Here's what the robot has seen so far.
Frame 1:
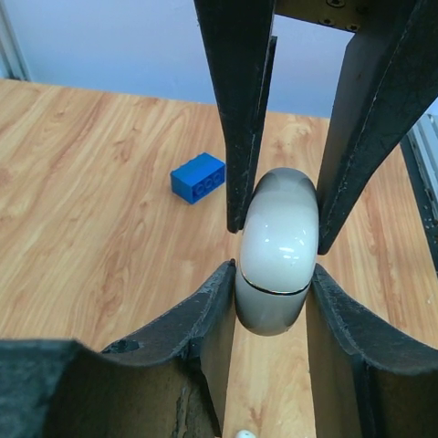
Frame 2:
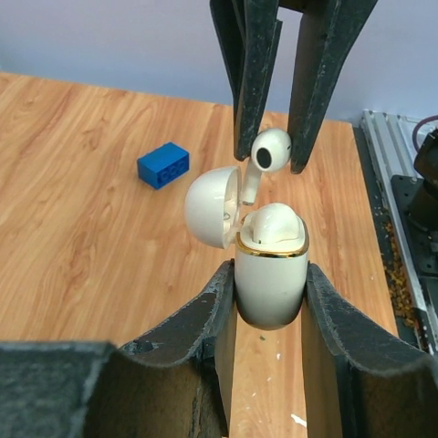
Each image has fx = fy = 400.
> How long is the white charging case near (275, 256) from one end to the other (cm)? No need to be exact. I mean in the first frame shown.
Measured end to end, the white charging case near (275, 256) is approximately 5cm.
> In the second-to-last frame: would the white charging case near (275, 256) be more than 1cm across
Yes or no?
yes
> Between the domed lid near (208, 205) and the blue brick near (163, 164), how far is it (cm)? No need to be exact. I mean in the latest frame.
As the crow flies, the blue brick near (163, 164) to the domed lid near (208, 205) is 45cm.
